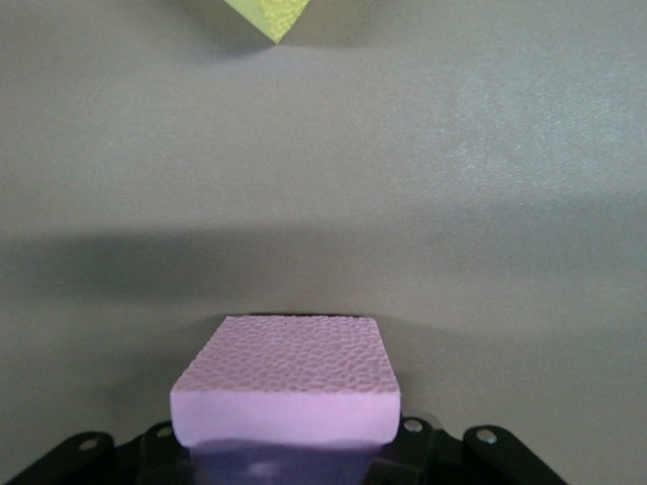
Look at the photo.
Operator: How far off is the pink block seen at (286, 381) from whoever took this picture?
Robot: 10.5 cm
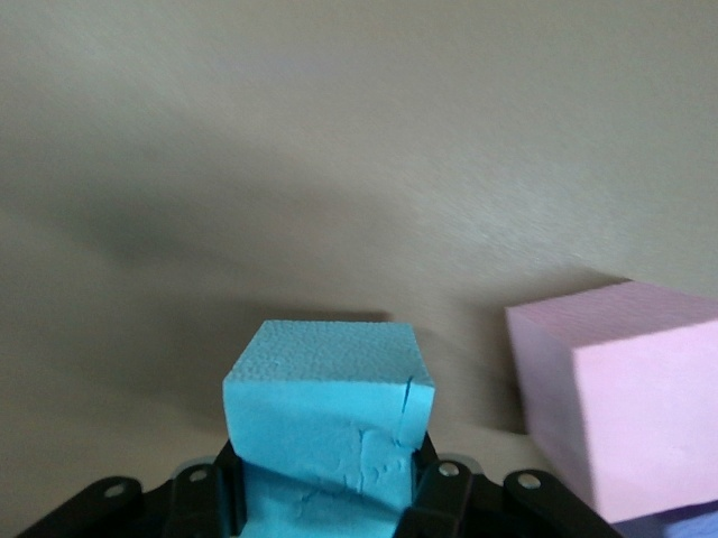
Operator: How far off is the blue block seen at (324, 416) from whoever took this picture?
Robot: 12.2 cm
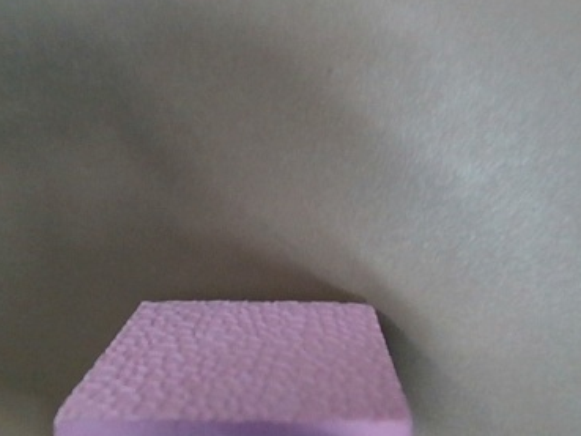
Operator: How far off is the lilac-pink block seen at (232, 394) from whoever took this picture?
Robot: 11.1 cm
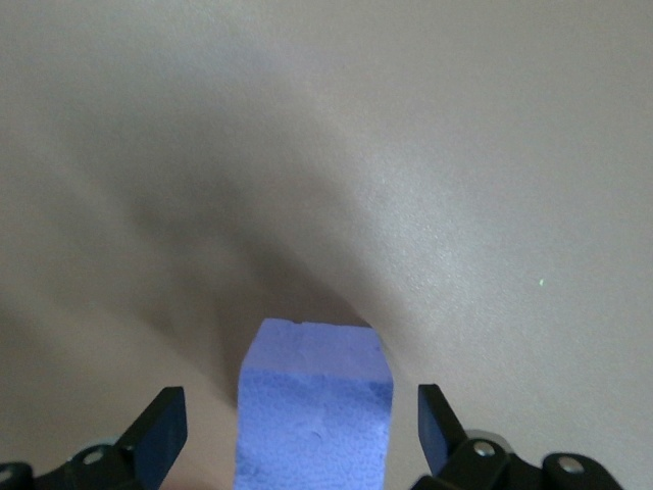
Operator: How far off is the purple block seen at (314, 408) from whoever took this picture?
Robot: 15.0 cm
